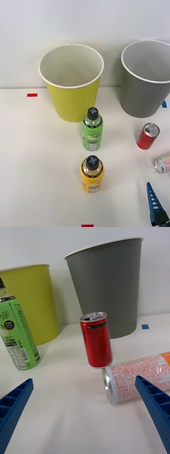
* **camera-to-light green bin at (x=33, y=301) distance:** 39.4 cm
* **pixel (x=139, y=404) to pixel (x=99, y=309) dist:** 24.6 cm
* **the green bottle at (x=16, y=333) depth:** 29.1 cm
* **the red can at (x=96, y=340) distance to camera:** 25.7 cm
